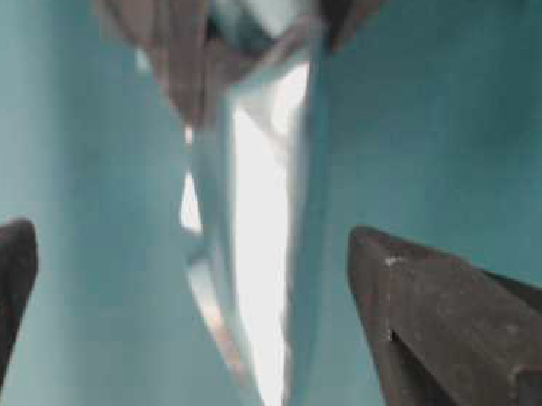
Q1. Is the camera closer to the spot at pixel [287, 70] than to the spot at pixel [499, 182]? Answer yes or no.
A1. yes

Q2. What is the true 3D distance from the spot at pixel [238, 10] to the spot at pixel [130, 86]?
A2. 4.7 inches

Q3. Camera-to-spot at pixel [484, 208] range?
A3. 14.1 inches

Q4. Pick the farther one: the spot at pixel [462, 10] or the spot at pixel [238, 10].
A4. the spot at pixel [462, 10]

Q5. Could you estimate how far the spot at pixel [98, 106] is from the camera?
A5. 12.4 inches

Q6. How far away from the viewer does the spot at pixel [130, 86] sit?
A6. 12.3 inches

Q7. If I drew a straight line from the spot at pixel [98, 106] to the spot at pixel [499, 182], how long would it be?
A7. 5.9 inches

